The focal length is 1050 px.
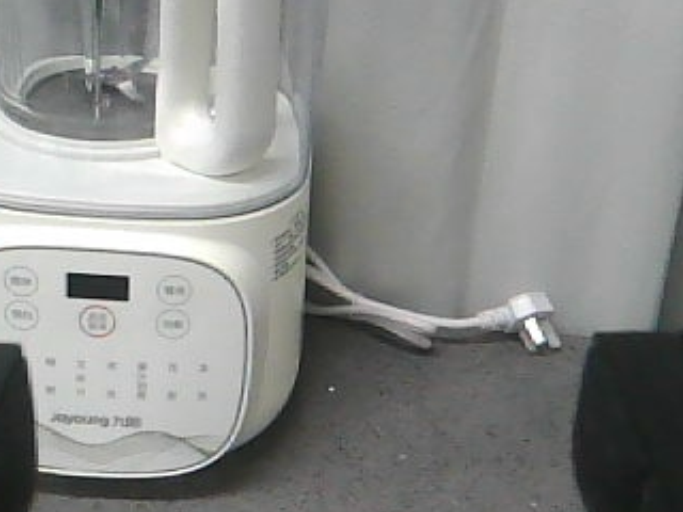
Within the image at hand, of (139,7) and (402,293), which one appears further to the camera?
(402,293)

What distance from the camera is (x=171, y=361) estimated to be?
52.5cm

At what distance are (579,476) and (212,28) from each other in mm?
433

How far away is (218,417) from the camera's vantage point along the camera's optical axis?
54.3 cm

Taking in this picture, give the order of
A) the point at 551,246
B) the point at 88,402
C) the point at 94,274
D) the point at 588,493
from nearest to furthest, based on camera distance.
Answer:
the point at 588,493 → the point at 94,274 → the point at 88,402 → the point at 551,246

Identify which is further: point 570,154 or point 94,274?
point 570,154

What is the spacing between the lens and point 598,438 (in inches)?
4.14

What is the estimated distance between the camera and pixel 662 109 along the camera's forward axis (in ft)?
2.199

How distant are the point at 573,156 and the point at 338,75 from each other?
16.4 centimetres

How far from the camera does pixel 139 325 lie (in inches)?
20.26

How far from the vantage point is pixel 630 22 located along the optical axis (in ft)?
2.137

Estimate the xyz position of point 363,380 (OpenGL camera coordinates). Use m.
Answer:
(0.014, -0.077, -0.677)

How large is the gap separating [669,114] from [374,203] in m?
0.196

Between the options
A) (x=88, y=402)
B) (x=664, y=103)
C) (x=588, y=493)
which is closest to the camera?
(x=588, y=493)

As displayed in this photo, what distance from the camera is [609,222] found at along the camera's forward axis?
0.710 m

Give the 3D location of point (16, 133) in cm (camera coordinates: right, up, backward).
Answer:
(-16.6, 6.2, -53.1)

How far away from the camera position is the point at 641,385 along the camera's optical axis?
101mm

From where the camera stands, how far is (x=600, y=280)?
730mm

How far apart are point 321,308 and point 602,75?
241 mm

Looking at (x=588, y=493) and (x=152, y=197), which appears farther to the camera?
(x=152, y=197)

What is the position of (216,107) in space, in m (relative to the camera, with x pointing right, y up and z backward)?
(-0.060, 0.071, -0.504)

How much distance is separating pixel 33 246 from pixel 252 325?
0.368 feet
